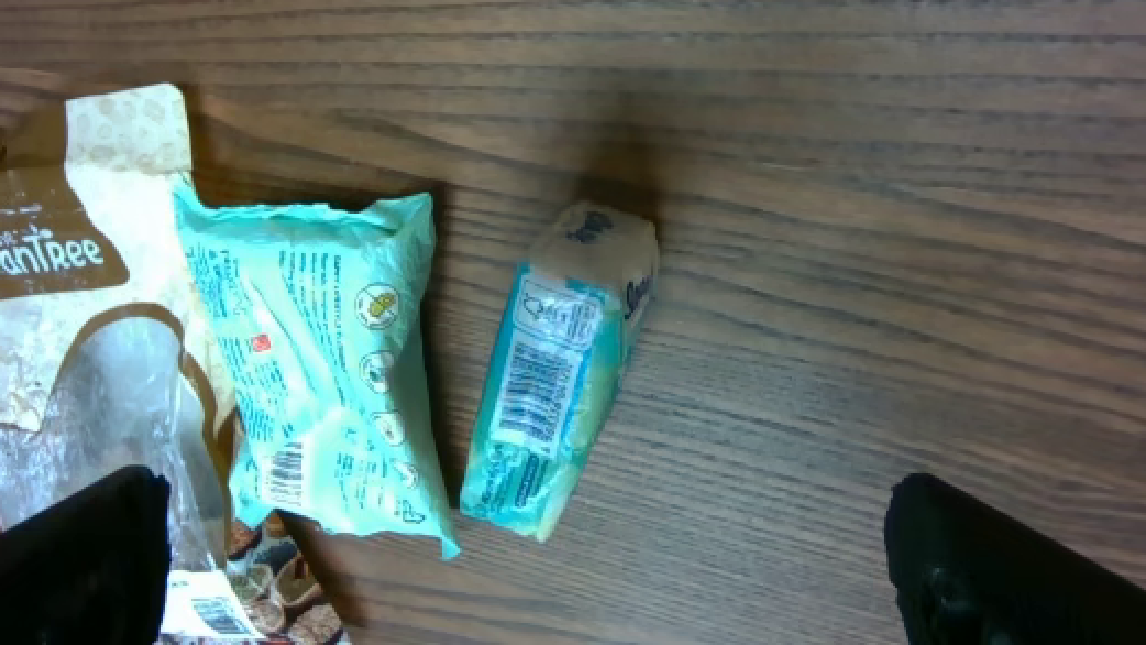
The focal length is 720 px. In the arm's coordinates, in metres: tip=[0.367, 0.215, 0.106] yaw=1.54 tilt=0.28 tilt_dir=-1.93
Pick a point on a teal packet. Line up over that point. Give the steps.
Teal packet: pixel (583, 285)
Going straight down, the gripper lands at: (622, 315)
Gap right in the image ≈ -0.008 m
Gap up in the image ≈ 0.007 m
Image right, in the arm's axes = (cos(yaw), sin(yaw)) = (cos(1.54), sin(1.54)) = (0.031, 1.000)
Image up, in the arm's axes = (-sin(yaw), cos(yaw)) = (-1.000, 0.031)
Move = gap right × image right + gap up × image up = -0.008 × (0.031, 1.000) + 0.007 × (-1.000, 0.031) = (-0.007, -0.008) m
New position = tip + move = (0.367, 0.215) + (-0.007, -0.008) = (0.360, 0.207) m
Distance to move = √((-0.007)² + (-0.008)²) = 0.011 m
Already lined up (within 0.02 m)? 0.011 < 0.02, so yes
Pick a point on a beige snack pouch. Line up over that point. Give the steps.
Beige snack pouch: pixel (40, 258)
Going straight down, the gripper lands at: (622, 315)
Gap right in the image ≈ -0.213 m
Gap up in the image ≈ -0.025 m (as if seen from straight overhead; perspective puts the point's pixel above the landing spot)
Image right, in the arm's axes = (cos(yaw), sin(yaw)) = (cos(1.54), sin(1.54)) = (0.031, 1.000)
Image up, in the arm's axes = (-sin(yaw), cos(yaw)) = (-1.000, 0.031)
Move = gap right × image right + gap up × image up = -0.213 × (0.031, 1.000) + (-0.025) × (-1.000, 0.031) = (0.018, -0.214) m
New position = tip + move = (0.367, 0.215) + (0.018, -0.214) = (0.385, 0.001) m
Distance to move = √(0.018² + (-0.214)²) = 0.215 m
Already lined up (within 0.02 m)? 0.215 ≥ 0.02, so no
